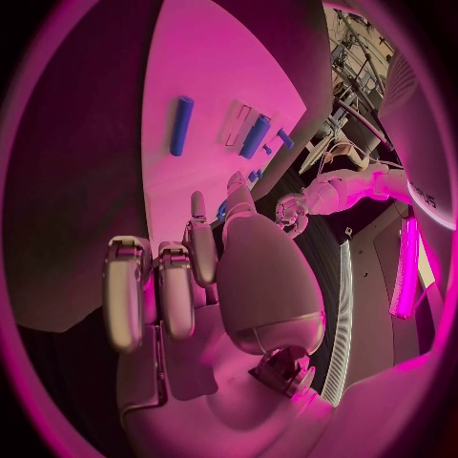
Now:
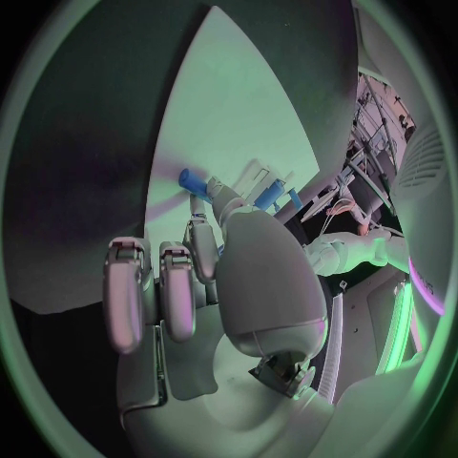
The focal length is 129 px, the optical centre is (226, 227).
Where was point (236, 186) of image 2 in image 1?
[223, 129]
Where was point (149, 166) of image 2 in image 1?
[140, 122]
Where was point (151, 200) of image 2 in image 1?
[146, 156]
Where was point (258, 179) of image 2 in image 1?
[242, 117]
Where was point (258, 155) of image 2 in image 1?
[238, 94]
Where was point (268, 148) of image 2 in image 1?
[247, 86]
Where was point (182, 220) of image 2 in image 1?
[178, 174]
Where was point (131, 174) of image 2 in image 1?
[125, 133]
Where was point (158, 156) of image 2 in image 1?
[147, 109]
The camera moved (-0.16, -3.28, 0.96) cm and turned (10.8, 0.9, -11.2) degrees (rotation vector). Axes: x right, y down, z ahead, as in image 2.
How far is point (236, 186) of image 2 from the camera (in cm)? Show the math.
In image 1: (223, 129)
Lens distortion: too large to triangulate
Depth by eye ~ 17.2 cm
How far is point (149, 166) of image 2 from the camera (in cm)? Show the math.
In image 1: (140, 122)
Lens distortion: too large to triangulate
Depth by eye ~ 9.0 cm
